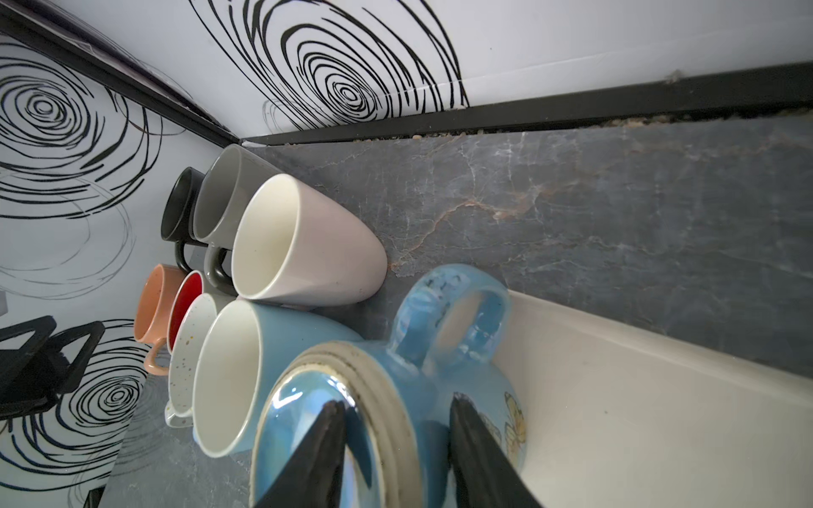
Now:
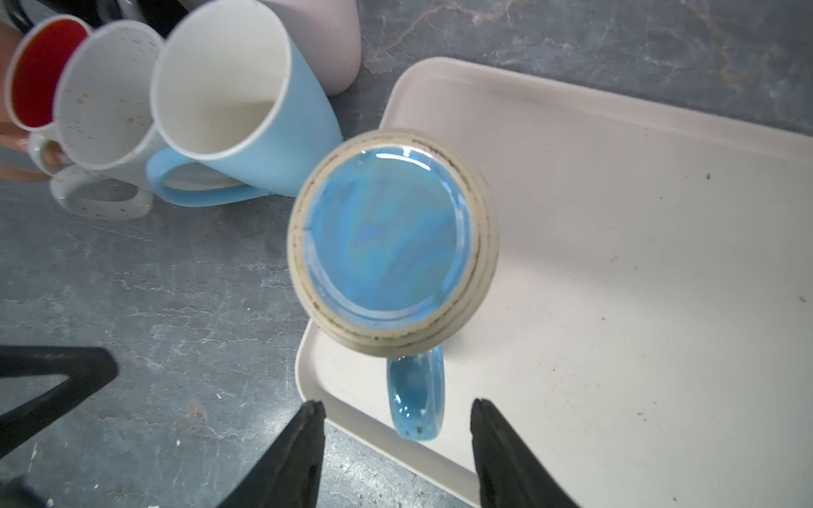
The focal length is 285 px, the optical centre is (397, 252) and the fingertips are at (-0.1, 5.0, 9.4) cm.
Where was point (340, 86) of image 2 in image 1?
[365, 296]
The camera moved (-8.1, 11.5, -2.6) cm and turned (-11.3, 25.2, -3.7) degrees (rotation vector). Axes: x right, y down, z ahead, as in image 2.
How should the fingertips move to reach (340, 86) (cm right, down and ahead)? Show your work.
In image 1: (365, 296)
Lens distortion: small, but non-square pixels can throw off triangulation
Estimated depth: about 23.6 cm
Right of the camera: about -4.8 cm
Down from the camera: about -12.9 cm
Offset = (right, down, depth) - fingertips = (-4.8, -12.9, 23.6) - (-0.1, 5.0, 9.4) = (-4.7, -17.9, 14.2) cm
Would closing now pinch that exact spot? no
